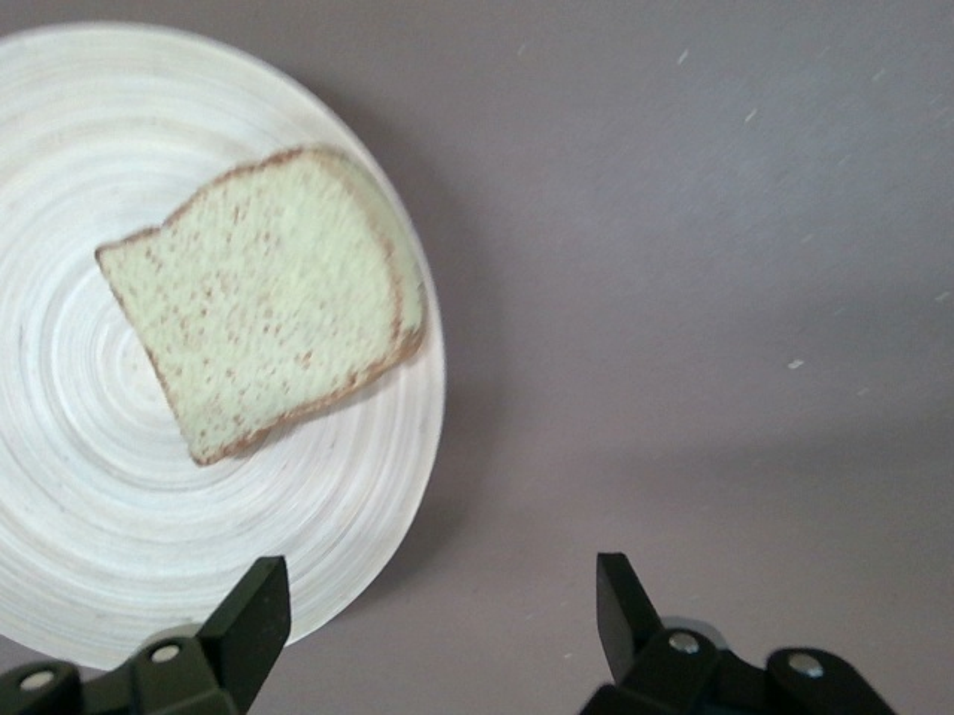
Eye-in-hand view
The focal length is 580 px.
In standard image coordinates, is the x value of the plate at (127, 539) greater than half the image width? no
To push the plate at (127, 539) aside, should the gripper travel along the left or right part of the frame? left
